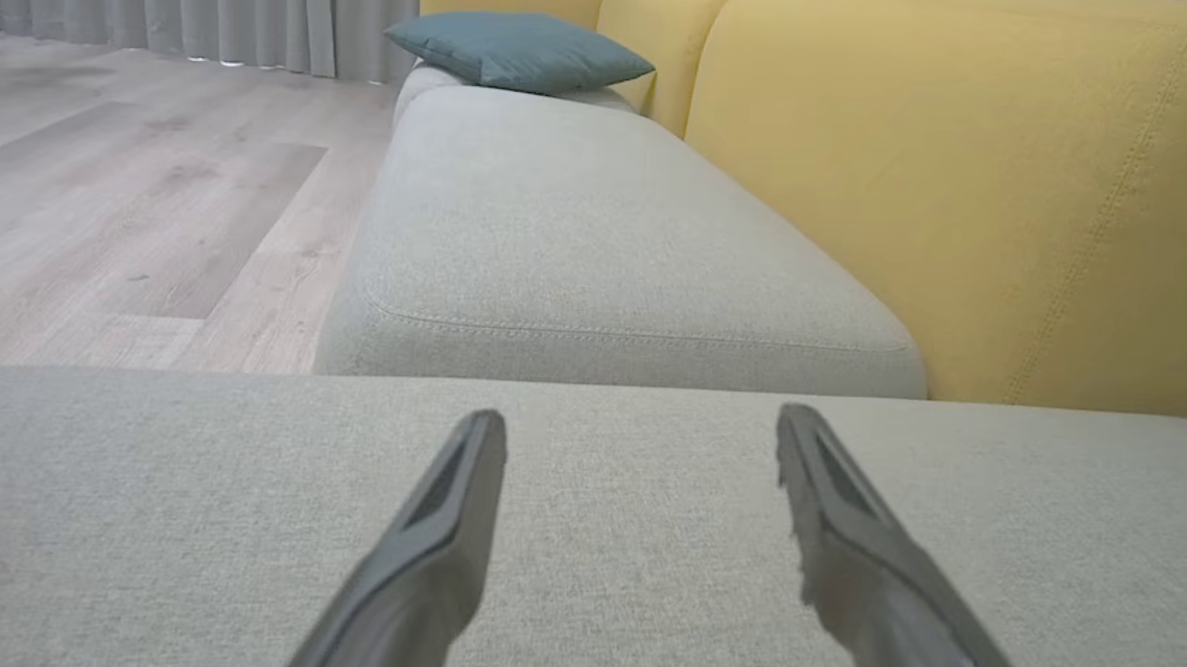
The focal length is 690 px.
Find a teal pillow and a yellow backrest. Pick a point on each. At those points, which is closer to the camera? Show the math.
Teal pillow: pixel (500, 51), depth: about 149.0 cm
Yellow backrest: pixel (1066, 160), depth: about 59.3 cm
Comparison: 59.3 < 149.0
Closer to the camera: yellow backrest
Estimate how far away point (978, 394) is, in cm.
68.1
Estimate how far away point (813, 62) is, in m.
1.031
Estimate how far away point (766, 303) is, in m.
0.643
